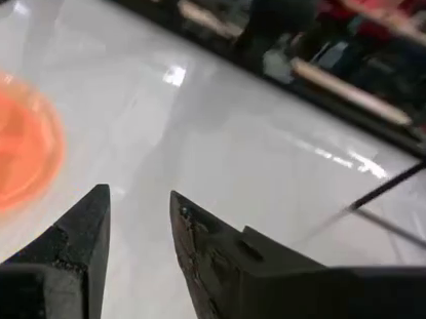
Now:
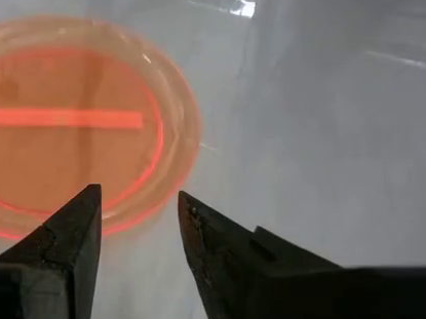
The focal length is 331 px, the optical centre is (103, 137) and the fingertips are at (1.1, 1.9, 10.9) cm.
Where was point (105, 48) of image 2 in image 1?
[12, 96]
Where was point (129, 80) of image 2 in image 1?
[24, 120]
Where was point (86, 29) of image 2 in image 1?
[3, 80]
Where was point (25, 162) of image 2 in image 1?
out of view
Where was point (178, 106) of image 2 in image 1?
[50, 142]
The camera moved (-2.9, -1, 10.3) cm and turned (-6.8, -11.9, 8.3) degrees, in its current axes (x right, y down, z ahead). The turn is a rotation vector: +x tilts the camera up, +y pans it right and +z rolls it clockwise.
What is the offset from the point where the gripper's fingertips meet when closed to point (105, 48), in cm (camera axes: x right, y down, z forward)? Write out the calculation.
Same point in image 1: (12, 96)
Lens distortion: small
Corrected for the turn = (12, 96) rotated by (6.8, 11.9, -8.3) degrees = (74, 66)
Parallax in x = 74 - 105 = -31 px
Pixels from centre = 74 - 103 = -29 px
Depth = (focal length · move right - pixels from centre · move ahead) / parallax = (331 · (-2.9) - (-29) · 10.3) / (-31) = (-959.9 - (-298.7)) / (-31) = -661.2 / (-31) = 21.3 cm
Right of the camera = (x - centre x) · depth / focal length = (105 - 103) · 21.3 / 331 = 0.1 cm
Down from the camera = (y - centre y) · depth / focal length = (48 - 137) · 21.3 / 331 = -5.7 cm
Offset = (right, down, depth) - fingertips = (0.1, -5.7, 21.3) - (1.1, 1.9, 10.9) = (-1.0, -7.6, 10.4) cm
Between the fingers? no
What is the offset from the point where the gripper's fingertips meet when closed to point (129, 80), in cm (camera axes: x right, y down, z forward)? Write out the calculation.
Same point in image 1: (24, 120)
Lens distortion: small
Corrected for the turn = (24, 120) rotated by (6.8, 11.9, -8.3) degrees = (89, 88)
Parallax in x = 89 - 129 = -40 px
Pixels from centre = 89 - 103 = -14 px
Depth = (focal length · move right - pixels from centre · move ahead) / parallax = (331 · (-2.9) - (-14) · 10.3) / (-40) = (-959.9 - (-144.2)) / (-40) = -815.7 / (-40) = 20.4 cm
Right of the camera = (x - centre x) · depth / focal length = (129 - 103) · 20.4 / 331 = 1.6 cm
Down from the camera = (y - centre y) · depth / focal length = (80 - 137) · 20.4 / 331 = -3.5 cm
Offset = (right, down, depth) - fingertips = (1.6, -3.5, 20.4) - (1.1, 1.9, 10.9) = (0.5, -5.4, 9.5) cm
Between the fingers? no
